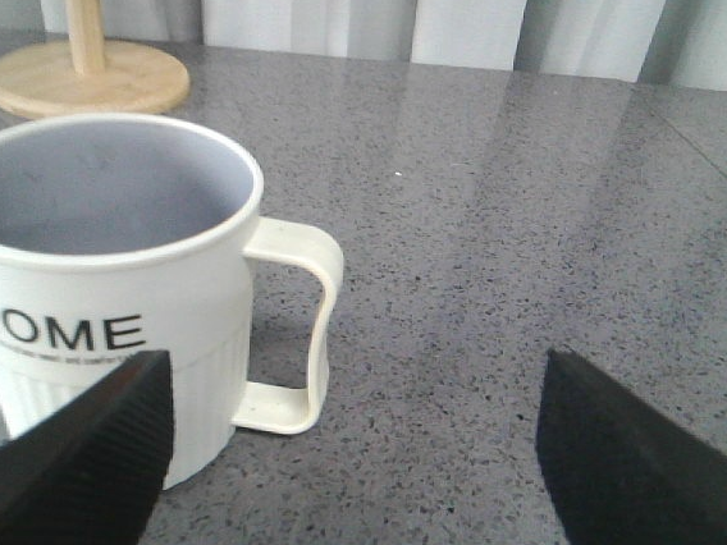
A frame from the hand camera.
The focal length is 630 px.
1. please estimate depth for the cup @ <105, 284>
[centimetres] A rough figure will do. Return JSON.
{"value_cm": 15}
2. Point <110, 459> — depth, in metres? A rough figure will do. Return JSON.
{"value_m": 0.10}
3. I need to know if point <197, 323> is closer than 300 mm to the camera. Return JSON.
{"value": true}
